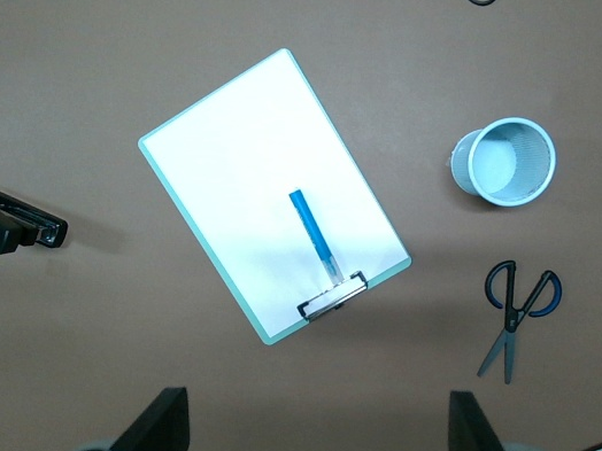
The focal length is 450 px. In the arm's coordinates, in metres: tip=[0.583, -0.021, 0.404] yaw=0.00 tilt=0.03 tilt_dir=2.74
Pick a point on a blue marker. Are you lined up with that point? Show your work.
Blue marker: at (296, 197)
Spot straight below the gripper: (348, 254)
Offset right in the picture ≈ -0.062 m
Offset up in the picture ≈ 0.072 m
Picture right, in the arm's axes = (cos(yaw), sin(yaw)) = (cos(0.00), sin(0.00)) = (1.000, 0.000)
Picture up, in the arm's axes = (-sin(yaw), cos(yaw)) = (0.000, 1.000)
Move = offset right × picture right + offset up × picture up = -0.062 × (1.000, 0.000) + 0.072 × (0.000, 1.000) = (-0.062, 0.072) m
Target = tip + move = (0.583, -0.021) + (-0.062, 0.072) = (0.521, 0.051) m
Length of the move = √((-0.062)² + 0.072²) = 0.095 m
Lined up (within 0.02 m)? 0.095 ≥ 0.02, so no
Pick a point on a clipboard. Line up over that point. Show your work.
Clipboard: at (259, 140)
Spot straight below the gripper: (348, 254)
Offset right in the picture ≈ -0.110 m
Offset up in the picture ≈ 0.143 m
Picture right, in the arm's axes = (cos(yaw), sin(yaw)) = (cos(0.00), sin(0.00)) = (1.000, 0.000)
Picture up, in the arm's axes = (-sin(yaw), cos(yaw)) = (0.000, 1.000)
Move = offset right × picture right + offset up × picture up = -0.110 × (1.000, 0.000) + 0.143 × (0.000, 1.000) = (-0.110, 0.143) m
Target = tip + move = (0.583, -0.021) + (-0.110, 0.143) = (0.473, 0.122) m
Length of the move = √((-0.110)² + 0.143²) = 0.180 m
Already lined up (within 0.02 m)? 0.180 ≥ 0.02, so no
